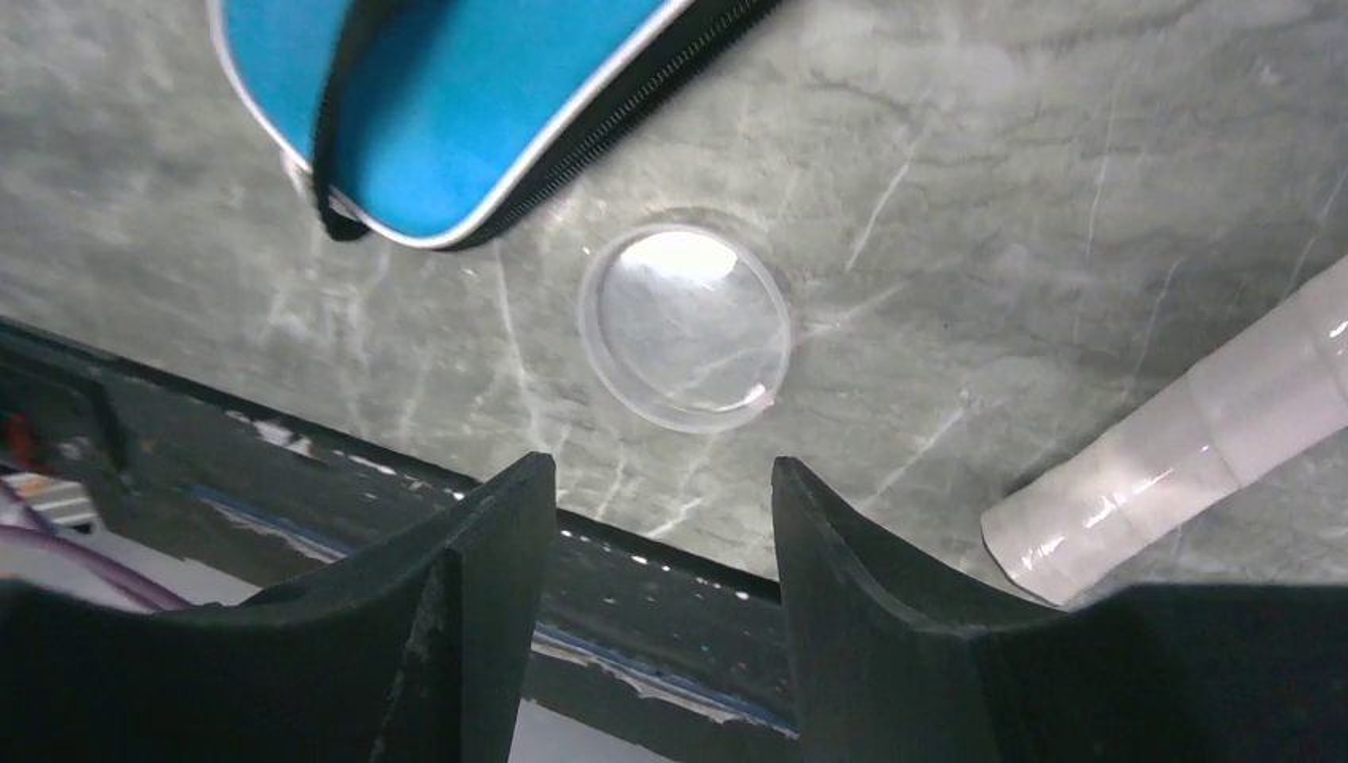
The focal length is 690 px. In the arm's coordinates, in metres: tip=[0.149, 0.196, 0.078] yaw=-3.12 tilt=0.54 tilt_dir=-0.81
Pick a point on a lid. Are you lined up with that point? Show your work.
Lid: at (685, 325)
Where the gripper would land: (754, 342)
Gap right in the image ≈ -0.021 m
Gap up in the image ≈ 0.002 m
Image right, in the arm's axes = (cos(yaw), sin(yaw)) = (cos(-3.12), sin(-3.12)) = (-1.000, -0.022)
Image up, in the arm's axes = (-sin(yaw), cos(yaw)) = (0.022, -1.000)
Move = gap right · image right + gap up · image up = -0.021 · (-1.000, -0.022) + 0.002 · (0.022, -1.000) = (0.021, -0.002) m
New position = tip + move = (0.149, 0.196) + (0.021, -0.002) = (0.170, 0.194) m
Distance to move = √(0.021² + (-0.002)²) = 0.021 m
Lined up (within 0.02 m)? 0.021 ≥ 0.02, so no
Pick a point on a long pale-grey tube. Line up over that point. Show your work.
Long pale-grey tube: at (1256, 404)
Where the gripper would land: (754, 342)
Gap right in the image ≈ 0.115 m
Gap up in the image ≈ 0.015 m, after correcting for the viewing angle (in raw pixels, the point is below the landing spot)
Image right, in the arm's axes = (cos(yaw), sin(yaw)) = (cos(-3.12), sin(-3.12)) = (-1.000, -0.022)
Image up, in the arm's axes = (-sin(yaw), cos(yaw)) = (0.022, -1.000)
Move = gap right · image right + gap up · image up = 0.115 · (-1.000, -0.022) + 0.015 · (0.022, -1.000) = (-0.115, -0.018) m
New position = tip + move = (0.149, 0.196) + (-0.115, -0.018) = (0.034, 0.178) m
Distance to move = √((-0.115)² + (-0.018)²) = 0.116 m
Already lined up (within 0.02 m)? 0.116 ≥ 0.02, so no
